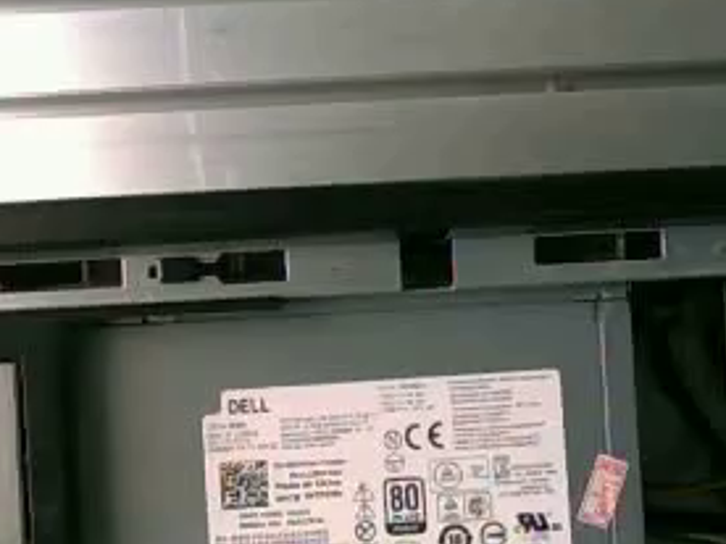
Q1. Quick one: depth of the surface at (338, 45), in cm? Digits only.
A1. 39

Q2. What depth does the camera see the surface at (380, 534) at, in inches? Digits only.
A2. 9

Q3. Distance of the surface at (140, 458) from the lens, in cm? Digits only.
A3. 22

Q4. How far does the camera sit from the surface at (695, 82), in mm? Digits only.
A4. 392

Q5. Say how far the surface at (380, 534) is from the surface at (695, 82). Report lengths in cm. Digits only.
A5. 24

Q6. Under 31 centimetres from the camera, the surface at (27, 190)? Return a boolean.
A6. false

